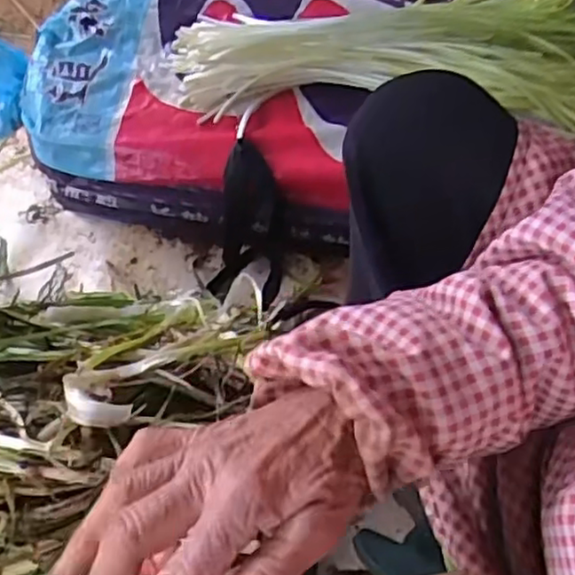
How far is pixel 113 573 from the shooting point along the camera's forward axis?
0.276m

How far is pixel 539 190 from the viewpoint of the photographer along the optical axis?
41.3 cm

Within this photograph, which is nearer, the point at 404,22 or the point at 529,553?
the point at 529,553

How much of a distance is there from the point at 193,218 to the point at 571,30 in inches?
21.00

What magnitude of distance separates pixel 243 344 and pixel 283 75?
43.2 cm

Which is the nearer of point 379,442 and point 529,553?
point 379,442

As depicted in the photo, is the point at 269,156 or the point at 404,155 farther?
the point at 269,156

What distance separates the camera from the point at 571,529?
0.308 metres

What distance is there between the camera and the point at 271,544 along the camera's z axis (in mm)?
284

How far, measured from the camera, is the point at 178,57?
31.82 inches

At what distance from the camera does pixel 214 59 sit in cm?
76.6

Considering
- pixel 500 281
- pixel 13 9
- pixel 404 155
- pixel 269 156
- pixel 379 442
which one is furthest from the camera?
pixel 13 9

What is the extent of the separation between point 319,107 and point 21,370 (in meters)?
0.474

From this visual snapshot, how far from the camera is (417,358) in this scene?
30.8 centimetres

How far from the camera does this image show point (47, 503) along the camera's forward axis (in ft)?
1.289

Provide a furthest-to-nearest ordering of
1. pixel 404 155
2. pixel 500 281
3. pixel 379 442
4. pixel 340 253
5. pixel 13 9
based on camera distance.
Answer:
1. pixel 13 9
2. pixel 340 253
3. pixel 404 155
4. pixel 500 281
5. pixel 379 442

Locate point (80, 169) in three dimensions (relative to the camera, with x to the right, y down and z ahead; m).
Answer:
(-0.236, -0.135, 0.765)

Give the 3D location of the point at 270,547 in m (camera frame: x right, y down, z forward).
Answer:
(-0.007, 0.106, 0.282)

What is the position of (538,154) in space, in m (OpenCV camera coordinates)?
(0.157, -0.083, 0.417)

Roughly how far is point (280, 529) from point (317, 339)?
0.083 m

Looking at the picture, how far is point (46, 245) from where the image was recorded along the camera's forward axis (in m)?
0.891

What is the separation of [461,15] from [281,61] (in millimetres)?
222

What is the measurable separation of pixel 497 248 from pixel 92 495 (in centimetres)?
27.3
